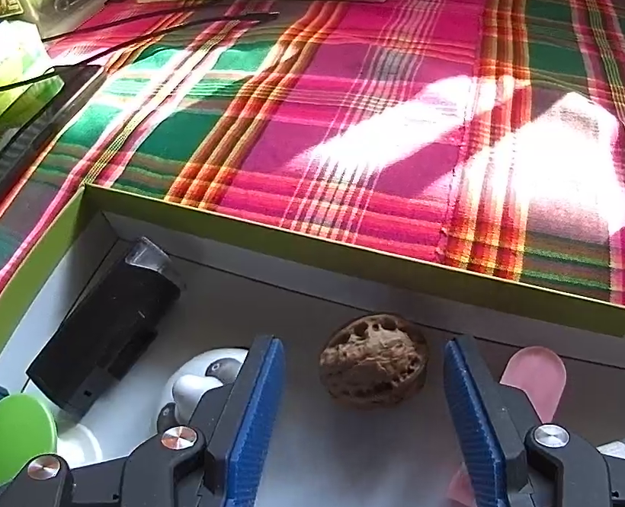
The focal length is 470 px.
Of pixel x=17, y=304 and the walnut @ x=375, y=361, the lower depth value goes to the walnut @ x=375, y=361.
In this photo, of pixel x=514, y=253 and pixel x=5, y=39, the more distant one is pixel x=5, y=39.
Pixel x=601, y=356 sits 5.0 inches from the camera.
From the camera's viewpoint, the farther of pixel x=357, y=226 and pixel x=402, y=442 is pixel x=357, y=226.
The camera is separated from pixel x=223, y=201 by 7.9 inches.
A straight line from pixel x=223, y=201 to the walnut @ x=375, y=361 would be 4.3 inches long.
Taking depth into account, pixel x=17, y=304 and pixel x=601, y=356 are 8.1 inches apart.
